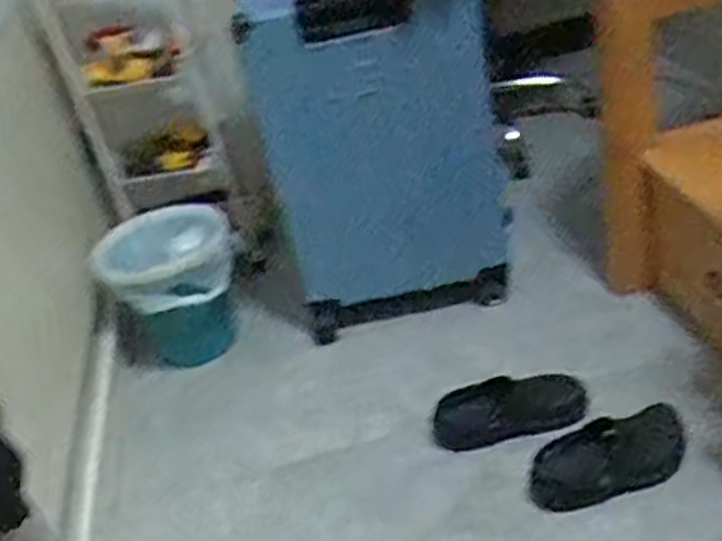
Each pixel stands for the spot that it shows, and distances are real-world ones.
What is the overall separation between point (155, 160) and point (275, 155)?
364mm

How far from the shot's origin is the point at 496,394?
53.47 inches

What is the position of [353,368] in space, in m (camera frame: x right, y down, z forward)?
(-0.014, 0.173, 1.525)

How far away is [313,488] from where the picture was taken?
1.35 meters

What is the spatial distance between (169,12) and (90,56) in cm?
20.5

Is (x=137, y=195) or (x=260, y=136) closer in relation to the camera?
(x=260, y=136)

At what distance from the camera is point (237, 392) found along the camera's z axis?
5.099 feet

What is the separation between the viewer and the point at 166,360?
64.33 inches

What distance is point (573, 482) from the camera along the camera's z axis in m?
1.25

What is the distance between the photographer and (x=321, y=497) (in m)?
1.33

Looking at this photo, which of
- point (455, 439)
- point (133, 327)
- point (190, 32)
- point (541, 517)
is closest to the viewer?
point (541, 517)

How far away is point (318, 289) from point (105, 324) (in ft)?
1.40

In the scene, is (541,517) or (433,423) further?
(433,423)

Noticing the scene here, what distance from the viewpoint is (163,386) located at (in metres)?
1.56

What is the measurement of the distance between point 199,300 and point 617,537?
2.623 ft

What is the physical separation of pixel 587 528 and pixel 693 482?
0.16 metres

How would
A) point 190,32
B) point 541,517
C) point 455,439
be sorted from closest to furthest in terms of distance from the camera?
point 541,517 → point 455,439 → point 190,32

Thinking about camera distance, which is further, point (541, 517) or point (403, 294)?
point (403, 294)

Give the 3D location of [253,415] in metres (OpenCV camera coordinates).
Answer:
(-0.189, 0.254, 1.514)

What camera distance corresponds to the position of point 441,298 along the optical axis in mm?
1674

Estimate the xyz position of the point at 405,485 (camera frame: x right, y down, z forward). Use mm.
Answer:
(67, 329, 1326)

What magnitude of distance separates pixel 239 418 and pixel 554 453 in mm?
551

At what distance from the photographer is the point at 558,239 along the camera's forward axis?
1.49 meters
